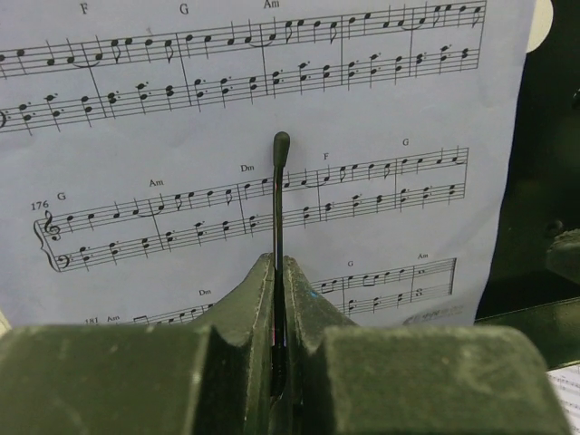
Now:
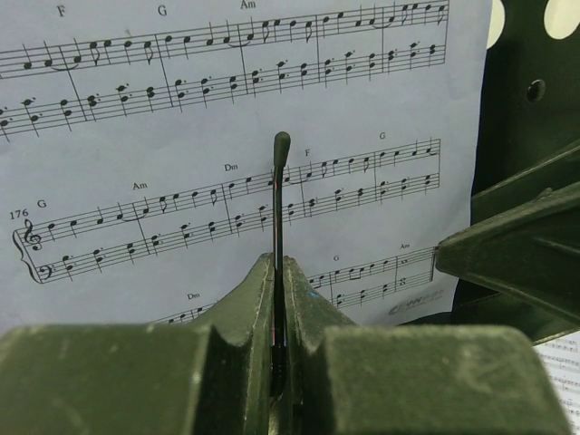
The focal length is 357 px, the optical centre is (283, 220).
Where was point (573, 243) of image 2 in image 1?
moved
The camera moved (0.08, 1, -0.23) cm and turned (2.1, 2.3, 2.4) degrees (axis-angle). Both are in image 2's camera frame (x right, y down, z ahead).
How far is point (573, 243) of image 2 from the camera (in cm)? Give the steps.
Match in image 1: it moved, so can't triangulate
Depth ≈ 11.7 cm
